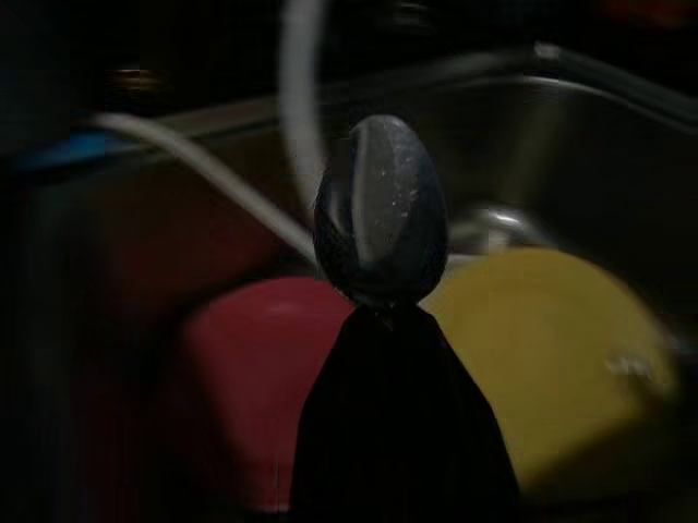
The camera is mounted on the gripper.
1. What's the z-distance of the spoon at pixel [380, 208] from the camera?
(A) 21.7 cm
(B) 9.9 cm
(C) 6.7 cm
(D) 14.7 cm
B
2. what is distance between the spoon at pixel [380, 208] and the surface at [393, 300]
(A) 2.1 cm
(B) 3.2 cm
A
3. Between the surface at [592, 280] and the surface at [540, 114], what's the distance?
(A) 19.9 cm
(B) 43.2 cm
A
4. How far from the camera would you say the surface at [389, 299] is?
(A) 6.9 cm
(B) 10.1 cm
B
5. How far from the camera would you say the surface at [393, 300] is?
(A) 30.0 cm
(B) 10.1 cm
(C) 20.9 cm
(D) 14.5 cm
B
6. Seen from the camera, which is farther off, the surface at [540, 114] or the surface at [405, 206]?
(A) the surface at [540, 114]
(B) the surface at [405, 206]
A
